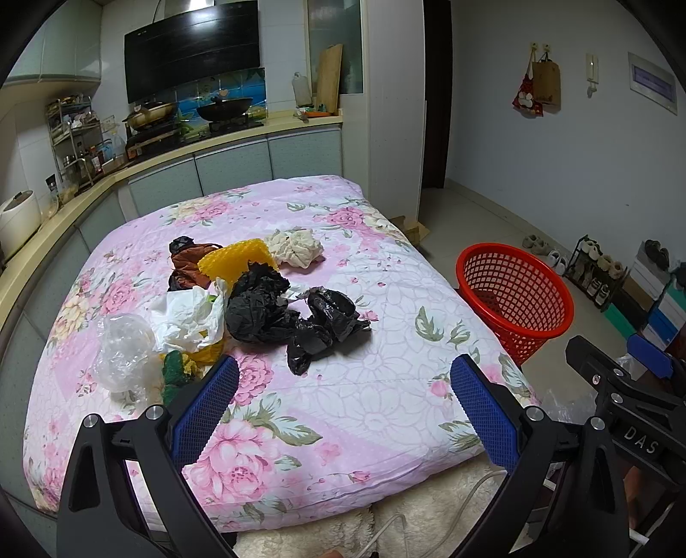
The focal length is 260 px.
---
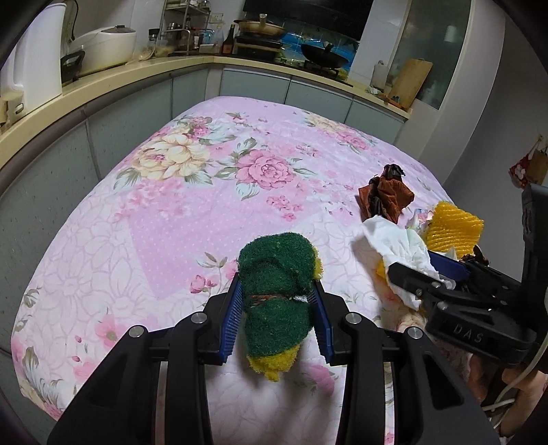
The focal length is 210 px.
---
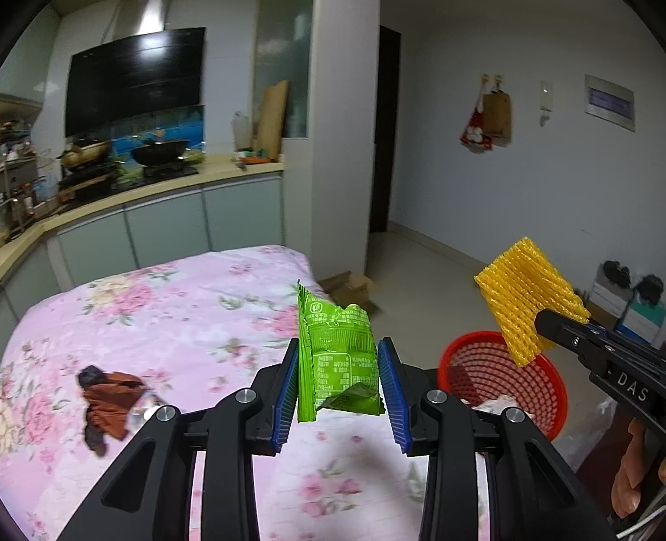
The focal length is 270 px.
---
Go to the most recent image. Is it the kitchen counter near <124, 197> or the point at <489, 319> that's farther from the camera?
the point at <489, 319>

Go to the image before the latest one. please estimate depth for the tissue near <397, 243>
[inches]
roughly 7.0 in

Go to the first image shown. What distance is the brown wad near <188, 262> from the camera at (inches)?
roughly 12.0 in

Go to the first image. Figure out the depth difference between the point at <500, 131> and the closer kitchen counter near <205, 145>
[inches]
roughly 24.4 in

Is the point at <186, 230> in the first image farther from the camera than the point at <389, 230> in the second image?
yes

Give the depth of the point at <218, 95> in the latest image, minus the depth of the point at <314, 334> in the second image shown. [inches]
44.3 in

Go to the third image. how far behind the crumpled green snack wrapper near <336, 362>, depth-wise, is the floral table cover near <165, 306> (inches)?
roughly 10.0 in

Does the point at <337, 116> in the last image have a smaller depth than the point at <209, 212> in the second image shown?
no

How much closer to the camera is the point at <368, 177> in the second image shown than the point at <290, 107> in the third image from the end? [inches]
44.9 in

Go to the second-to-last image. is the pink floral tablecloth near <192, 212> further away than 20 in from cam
no

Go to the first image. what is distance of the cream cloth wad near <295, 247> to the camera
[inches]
roughly 12.6 in

